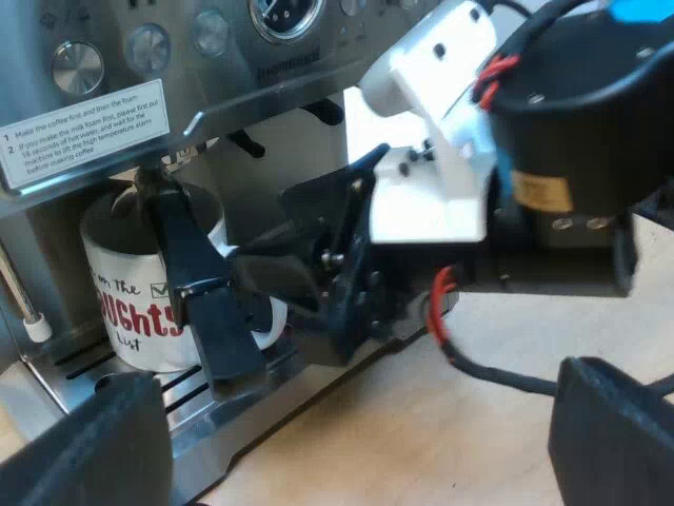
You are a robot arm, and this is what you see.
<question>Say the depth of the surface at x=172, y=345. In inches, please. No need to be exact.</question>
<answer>Approx. 15 in</answer>
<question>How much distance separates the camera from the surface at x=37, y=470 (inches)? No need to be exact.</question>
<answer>Approx. 3 in</answer>
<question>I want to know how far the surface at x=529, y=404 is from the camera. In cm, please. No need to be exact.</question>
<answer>Approx. 47 cm</answer>
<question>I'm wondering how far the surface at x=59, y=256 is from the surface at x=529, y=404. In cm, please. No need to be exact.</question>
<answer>Approx. 34 cm</answer>
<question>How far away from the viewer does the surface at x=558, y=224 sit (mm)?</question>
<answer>Approx. 239 mm</answer>
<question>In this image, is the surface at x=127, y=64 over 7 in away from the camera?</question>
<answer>Yes</answer>
